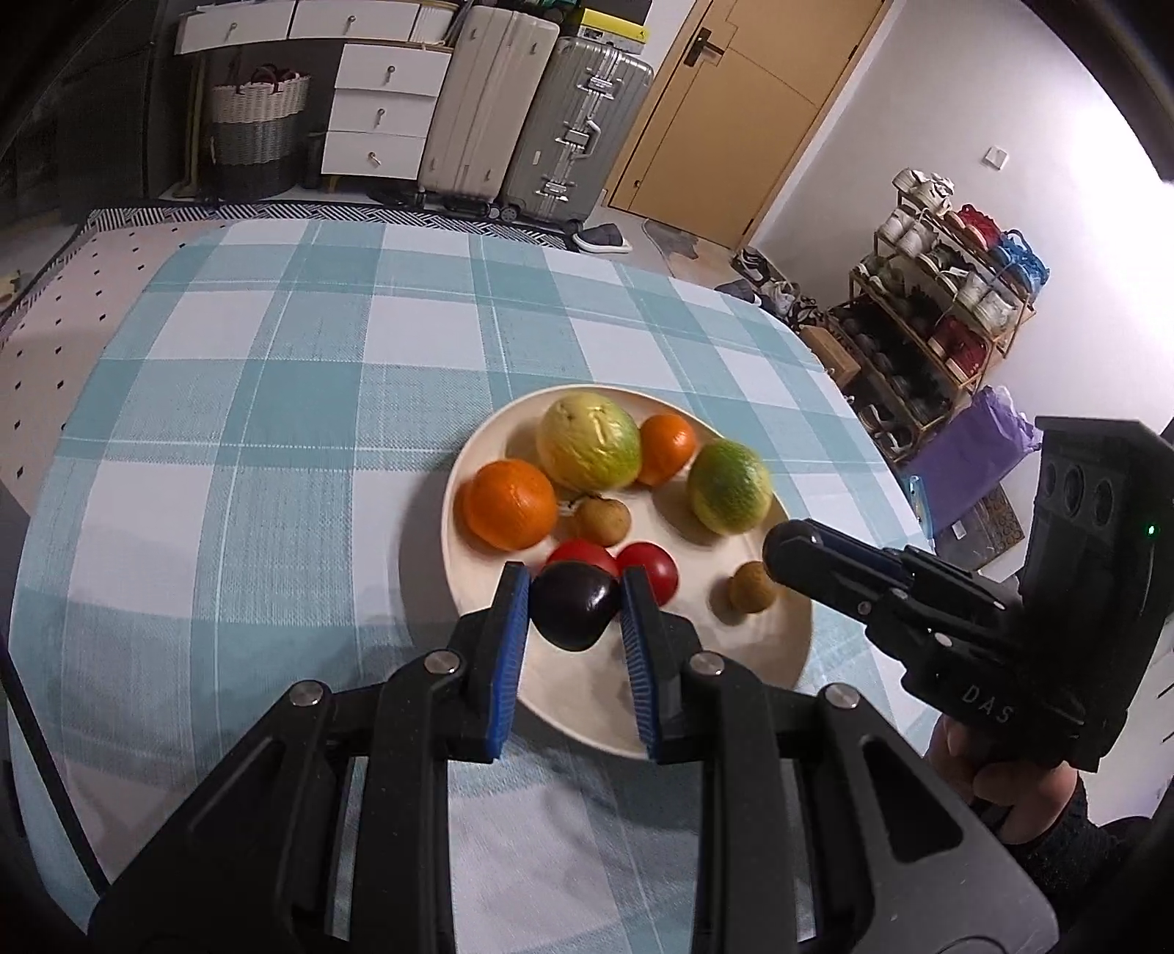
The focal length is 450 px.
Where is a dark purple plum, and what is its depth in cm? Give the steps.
Location: (573, 606)
Opposite edges: (535, 577), (607, 627)
Apparent size = √((607 - 535)² + (627 - 577)²) = 88 px
Actual size ≈ 2.5 cm
Distance from the camera = focal length × actual size / apparent size = 450 × 2.5 / 88 = 12.8 cm
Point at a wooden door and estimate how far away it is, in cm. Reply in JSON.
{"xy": [742, 111], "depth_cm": 180.2}
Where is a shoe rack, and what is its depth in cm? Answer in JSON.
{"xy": [947, 309], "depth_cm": 132.1}
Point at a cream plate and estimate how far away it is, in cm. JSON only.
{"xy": [778, 646], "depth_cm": 22.8}
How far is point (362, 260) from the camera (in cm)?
33.0
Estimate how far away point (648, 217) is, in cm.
234.6
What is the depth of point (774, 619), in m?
0.245
